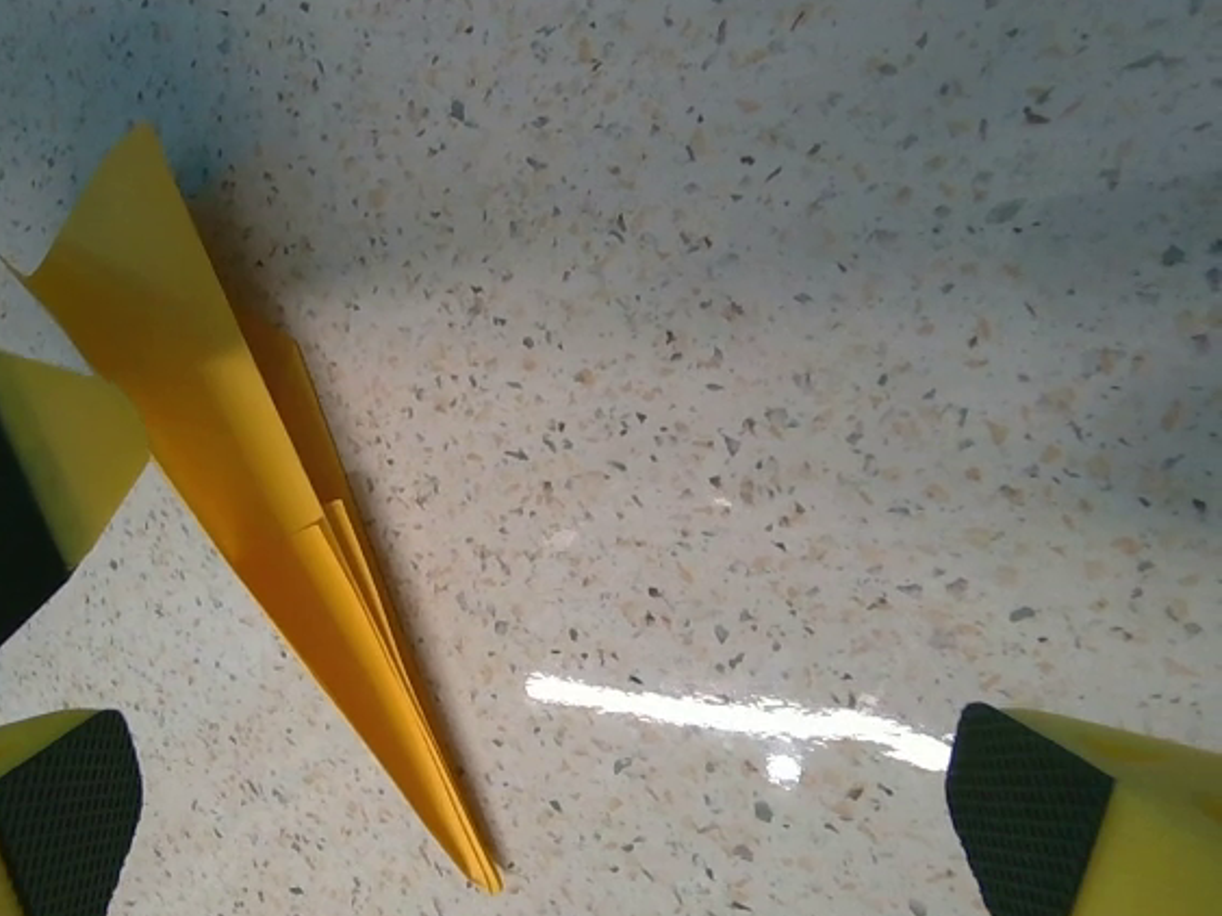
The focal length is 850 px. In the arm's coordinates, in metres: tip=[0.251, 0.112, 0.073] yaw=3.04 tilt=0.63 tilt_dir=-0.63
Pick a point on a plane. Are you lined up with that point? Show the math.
Plane: at (246, 537)
Where the gripper would land if lowered straight down: (748, 579)
Offset right in the image ≈ -0.121 m
Offset up in the image ≈ -0.007 m (measured parallel to the ground, though from here the point appears above the landing spot)
Image right, in the arm's axes = (cos(yaw), sin(yaw)) = (cos(3.04), sin(3.04)) = (-0.995, 0.101)
Image up, in the arm's axes = (-sin(yaw), cos(yaw)) = (-0.101, -0.995)
Move = offset right × image right + offset up × image up = -0.121 × (-0.995, 0.101) + (-0.007) × (-0.101, -0.995) = (0.121, -0.005) m
New position = tip + move = (0.251, 0.112) + (0.121, -0.005) = (0.372, 0.107) m
Distance to move = √(0.121² + (-0.005)²) = 0.121 m
Lined up (within 0.02 m)? 0.121 ≥ 0.02, so no
